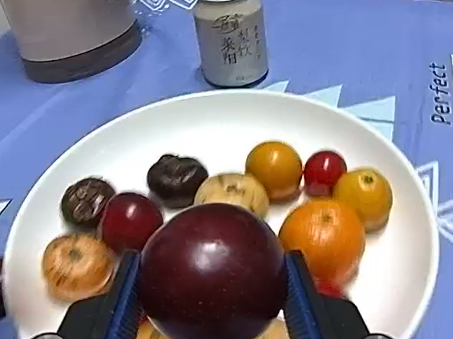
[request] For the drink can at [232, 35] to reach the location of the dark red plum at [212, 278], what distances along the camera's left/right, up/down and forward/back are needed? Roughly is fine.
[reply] 0.02 m left, then 0.14 m down, then 0.28 m back
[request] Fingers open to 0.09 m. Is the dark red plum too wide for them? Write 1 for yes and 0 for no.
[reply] 0
